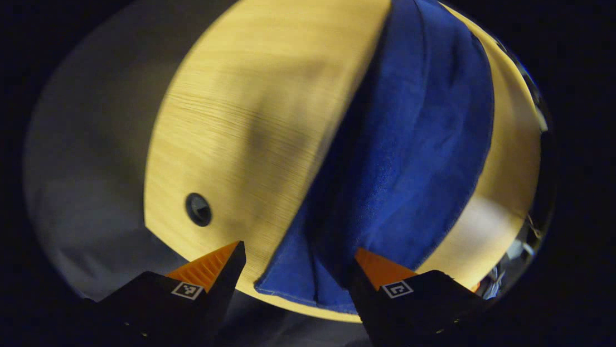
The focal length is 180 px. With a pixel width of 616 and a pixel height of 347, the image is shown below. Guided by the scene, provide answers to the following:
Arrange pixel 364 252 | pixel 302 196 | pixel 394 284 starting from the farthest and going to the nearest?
1. pixel 302 196
2. pixel 364 252
3. pixel 394 284

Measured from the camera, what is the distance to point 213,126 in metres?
0.206

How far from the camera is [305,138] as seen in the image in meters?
0.184

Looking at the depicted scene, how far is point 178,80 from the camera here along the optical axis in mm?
198

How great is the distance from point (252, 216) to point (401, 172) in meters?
0.180

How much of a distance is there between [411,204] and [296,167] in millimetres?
139

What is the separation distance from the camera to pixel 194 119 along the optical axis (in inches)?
8.22

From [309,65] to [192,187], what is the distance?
24.7 centimetres

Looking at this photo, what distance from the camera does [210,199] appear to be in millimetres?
218

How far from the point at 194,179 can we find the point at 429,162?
11.99 inches

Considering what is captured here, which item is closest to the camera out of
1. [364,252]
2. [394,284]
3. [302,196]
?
[394,284]

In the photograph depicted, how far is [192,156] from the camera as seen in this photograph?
0.714 ft

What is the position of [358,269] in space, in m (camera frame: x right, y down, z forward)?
(0.042, 0.084, 0.117)

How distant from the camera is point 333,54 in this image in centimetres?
16.4

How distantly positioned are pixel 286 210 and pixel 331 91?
158 mm

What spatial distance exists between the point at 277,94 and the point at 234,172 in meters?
0.120

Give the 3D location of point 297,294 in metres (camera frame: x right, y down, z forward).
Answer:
(-0.009, 0.208, 0.213)

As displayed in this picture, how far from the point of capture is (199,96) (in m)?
0.203

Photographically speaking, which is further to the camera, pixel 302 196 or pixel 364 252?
pixel 302 196

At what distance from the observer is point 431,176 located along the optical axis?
0.547 feet

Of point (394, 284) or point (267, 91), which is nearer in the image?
point (394, 284)

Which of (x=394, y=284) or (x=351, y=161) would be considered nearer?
(x=394, y=284)

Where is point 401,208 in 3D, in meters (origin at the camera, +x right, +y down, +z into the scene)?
(0.104, 0.043, 0.175)
